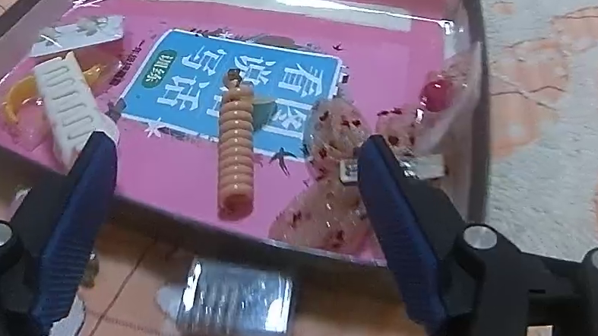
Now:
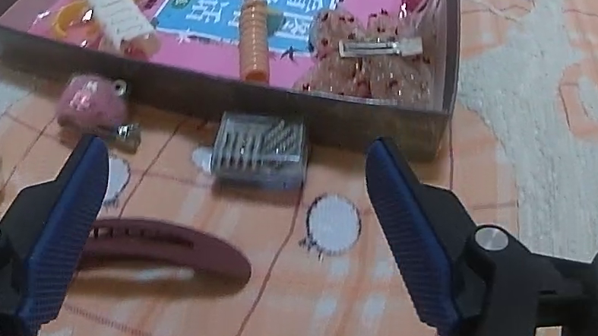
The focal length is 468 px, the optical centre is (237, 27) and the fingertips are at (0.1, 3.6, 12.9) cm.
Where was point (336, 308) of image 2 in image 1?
out of view
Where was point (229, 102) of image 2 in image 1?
[200, 243]
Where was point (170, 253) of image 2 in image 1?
out of view
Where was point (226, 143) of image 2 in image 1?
[195, 300]
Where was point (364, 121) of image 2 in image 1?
[364, 274]
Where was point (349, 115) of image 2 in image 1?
[346, 271]
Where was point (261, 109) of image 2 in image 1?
[238, 257]
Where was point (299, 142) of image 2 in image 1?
[284, 303]
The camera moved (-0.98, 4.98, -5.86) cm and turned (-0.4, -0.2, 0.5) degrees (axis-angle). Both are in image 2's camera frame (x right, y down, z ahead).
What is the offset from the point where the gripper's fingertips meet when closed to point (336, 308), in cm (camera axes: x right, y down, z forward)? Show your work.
Same point in image 1: out of view, so can't triangulate
Depth by eye ~ 15.9 cm
Right of the camera ~ 4.0 cm
Down from the camera ~ 11.2 cm
Offset = (right, down, depth) - fingertips = (4.0, 11.2, 15.9) - (0.1, 3.6, 12.9) = (3.9, 7.6, 3.0) cm
Between the fingers? no
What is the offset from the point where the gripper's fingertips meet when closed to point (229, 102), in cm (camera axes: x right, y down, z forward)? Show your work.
Same point in image 1: (200, 243)
Lens distortion: too large to triangulate
Depth by eye ~ 23.8 cm
Right of the camera = (x - centre x) * depth / focal length = (229 - 237) * 23.8 / 468 = -0.4 cm
Down from the camera = (y - centre y) * depth / focal length = (102 - 27) * 23.8 / 468 = 3.8 cm
Offset = (right, down, depth) - fingertips = (-0.4, 3.8, 23.8) - (0.1, 3.6, 12.9) = (-0.5, 0.2, 10.9) cm
Between the fingers? no
